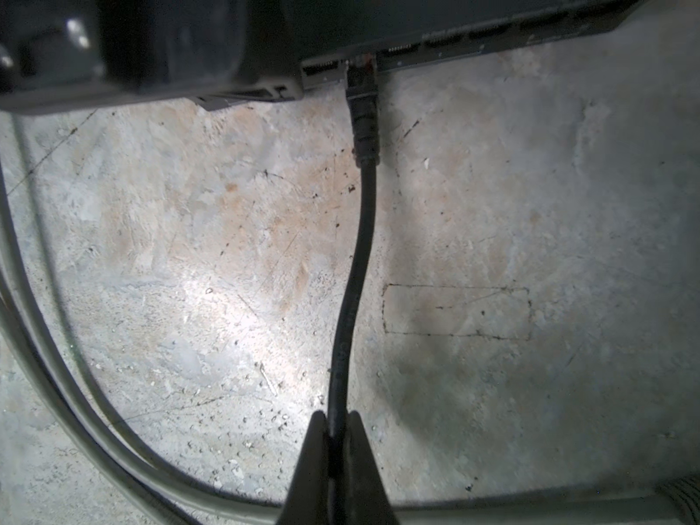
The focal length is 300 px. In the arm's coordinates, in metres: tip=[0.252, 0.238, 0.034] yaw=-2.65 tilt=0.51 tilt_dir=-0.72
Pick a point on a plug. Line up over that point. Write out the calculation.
Plug: pixel (361, 86)
Going straight down, the gripper lands at: (345, 387)
Offset right in the picture ≈ 0.008 m
Offset up in the picture ≈ 0.107 m
Picture right, in the arm's axes = (cos(yaw), sin(yaw)) = (cos(-2.65), sin(-2.65)) = (-0.882, -0.472)
Picture up, in the arm's axes = (-sin(yaw), cos(yaw)) = (0.472, -0.882)
Move = offset right × picture right + offset up × picture up = 0.008 × (-0.882, -0.472) + 0.107 × (0.472, -0.882) = (0.043, -0.098) m
New position = tip + move = (0.252, 0.238) + (0.043, -0.098) = (0.295, 0.140) m
Distance to move = √(0.043² + (-0.098)²) = 0.107 m
Lined up before moving (within 0.02 m)? 0.107 ≥ 0.02, so no
